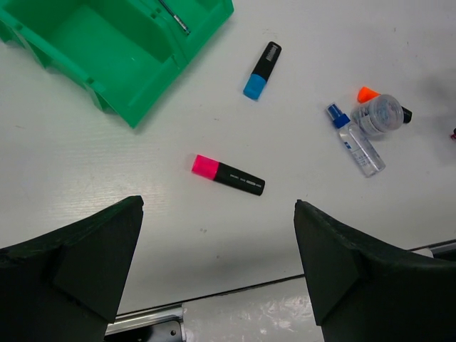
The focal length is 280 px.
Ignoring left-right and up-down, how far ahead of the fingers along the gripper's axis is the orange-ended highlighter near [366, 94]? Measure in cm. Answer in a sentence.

The approach depth from the fingertips to the orange-ended highlighter near [366, 94] is about 32 centimeters.

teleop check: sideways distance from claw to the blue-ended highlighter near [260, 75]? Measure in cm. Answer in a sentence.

The off-center distance of the blue-ended highlighter near [260, 75] from the gripper centerline is 5 centimeters right.

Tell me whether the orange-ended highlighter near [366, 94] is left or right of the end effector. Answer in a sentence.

With the gripper as reference, the orange-ended highlighter near [366, 94] sits to the right.

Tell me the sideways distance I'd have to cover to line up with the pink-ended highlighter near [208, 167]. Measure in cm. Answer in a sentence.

The arm's lateral step to align the jaws with the pink-ended highlighter near [208, 167] is 2 centimeters left.

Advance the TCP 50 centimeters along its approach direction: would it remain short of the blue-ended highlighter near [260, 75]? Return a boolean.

False

